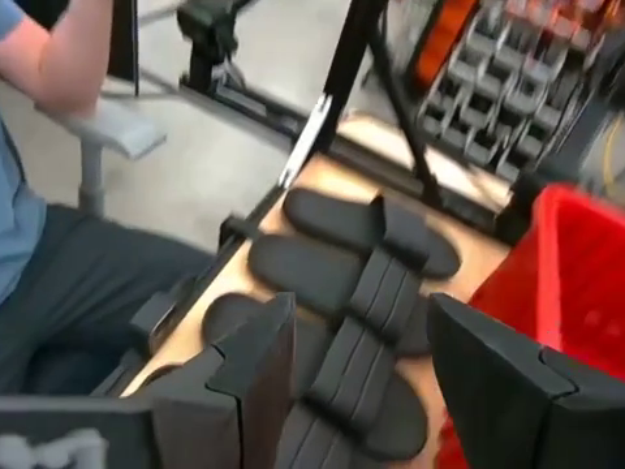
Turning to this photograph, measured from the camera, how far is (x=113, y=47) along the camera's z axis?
1.879 metres

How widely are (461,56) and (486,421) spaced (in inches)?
90.73

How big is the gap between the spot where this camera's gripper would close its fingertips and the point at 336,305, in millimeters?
405

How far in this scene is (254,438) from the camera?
0.068 meters

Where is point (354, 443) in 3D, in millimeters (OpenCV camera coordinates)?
(41, 201, 401)

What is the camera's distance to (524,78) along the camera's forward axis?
1986 mm

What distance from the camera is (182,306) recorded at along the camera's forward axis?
0.471 metres

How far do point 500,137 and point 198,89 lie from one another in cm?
186.2

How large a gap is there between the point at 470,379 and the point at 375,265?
43.7 cm

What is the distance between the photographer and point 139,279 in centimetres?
52.9

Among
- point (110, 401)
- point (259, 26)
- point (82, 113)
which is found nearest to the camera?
point (110, 401)

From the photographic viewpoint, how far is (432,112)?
2271 mm

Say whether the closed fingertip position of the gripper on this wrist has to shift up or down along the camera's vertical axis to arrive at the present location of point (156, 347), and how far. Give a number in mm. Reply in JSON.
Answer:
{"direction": "down", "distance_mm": 95}

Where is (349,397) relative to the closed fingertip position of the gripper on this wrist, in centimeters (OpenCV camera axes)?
(2.3, 13.8, 29.4)

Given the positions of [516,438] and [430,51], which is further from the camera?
[430,51]

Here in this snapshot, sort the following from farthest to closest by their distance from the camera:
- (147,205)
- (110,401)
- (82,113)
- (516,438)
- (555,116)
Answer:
(555,116), (147,205), (82,113), (516,438), (110,401)

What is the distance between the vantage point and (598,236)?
0.471 m

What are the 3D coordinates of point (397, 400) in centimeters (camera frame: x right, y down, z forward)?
(8.9, 17.2, 43.4)

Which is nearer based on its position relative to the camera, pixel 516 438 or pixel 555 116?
pixel 516 438

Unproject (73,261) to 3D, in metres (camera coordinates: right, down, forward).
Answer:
(-0.296, 0.033, 0.525)

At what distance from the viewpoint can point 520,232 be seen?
2.257 feet

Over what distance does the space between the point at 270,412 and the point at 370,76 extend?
9.792ft

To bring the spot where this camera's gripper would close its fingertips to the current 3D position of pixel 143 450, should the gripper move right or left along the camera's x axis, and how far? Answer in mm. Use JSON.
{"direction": "left", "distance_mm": 27}

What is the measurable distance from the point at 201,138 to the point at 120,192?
478mm

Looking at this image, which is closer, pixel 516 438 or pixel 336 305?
pixel 516 438

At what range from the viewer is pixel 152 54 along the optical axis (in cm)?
224.6

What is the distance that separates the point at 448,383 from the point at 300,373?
0.362 meters
